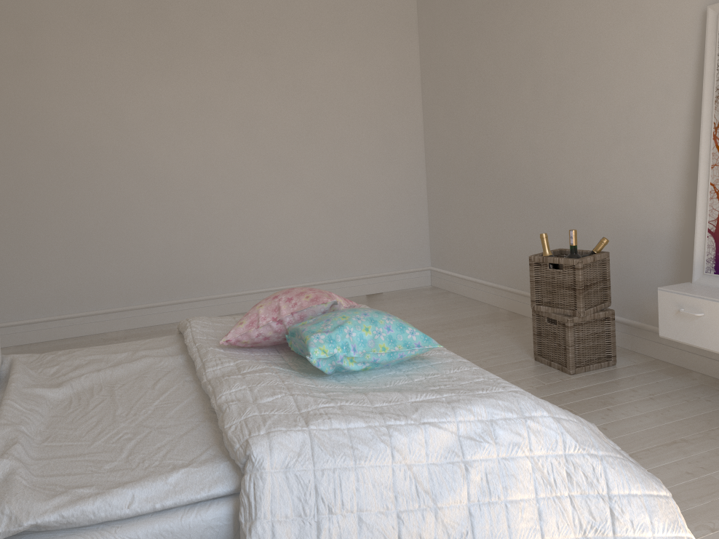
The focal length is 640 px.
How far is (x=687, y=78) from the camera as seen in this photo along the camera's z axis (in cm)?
278

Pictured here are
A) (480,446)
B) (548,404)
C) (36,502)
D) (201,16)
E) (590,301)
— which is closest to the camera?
(36,502)

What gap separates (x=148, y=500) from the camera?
121cm

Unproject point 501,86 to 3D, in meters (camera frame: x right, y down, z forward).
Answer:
(0.91, -1.18, 4.05)

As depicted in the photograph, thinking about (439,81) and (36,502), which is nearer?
(36,502)

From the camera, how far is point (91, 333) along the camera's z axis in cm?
435

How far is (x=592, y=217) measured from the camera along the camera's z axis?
11.4 feet

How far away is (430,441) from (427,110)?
3993 mm

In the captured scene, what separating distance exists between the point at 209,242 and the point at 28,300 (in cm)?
120

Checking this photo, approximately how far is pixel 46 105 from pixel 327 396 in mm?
3515

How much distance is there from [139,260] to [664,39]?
344 centimetres

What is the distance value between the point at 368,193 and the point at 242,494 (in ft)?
12.9

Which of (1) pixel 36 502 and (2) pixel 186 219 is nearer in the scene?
(1) pixel 36 502

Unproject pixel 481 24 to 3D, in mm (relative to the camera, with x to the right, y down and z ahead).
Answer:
(816, -1635, 4151)

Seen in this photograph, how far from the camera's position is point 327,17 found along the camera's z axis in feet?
15.3

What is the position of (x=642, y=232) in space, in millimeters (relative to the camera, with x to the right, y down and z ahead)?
(1393, -183, 3154)

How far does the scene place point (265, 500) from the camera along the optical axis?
119 centimetres

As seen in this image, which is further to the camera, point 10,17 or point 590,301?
point 10,17

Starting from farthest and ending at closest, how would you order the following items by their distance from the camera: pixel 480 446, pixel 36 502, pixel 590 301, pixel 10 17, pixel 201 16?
1. pixel 201 16
2. pixel 10 17
3. pixel 590 301
4. pixel 480 446
5. pixel 36 502

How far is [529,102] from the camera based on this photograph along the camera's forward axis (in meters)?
3.81

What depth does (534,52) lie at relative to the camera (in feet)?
12.1

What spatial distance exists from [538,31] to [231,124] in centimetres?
218

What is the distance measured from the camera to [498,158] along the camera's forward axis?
4.19 metres
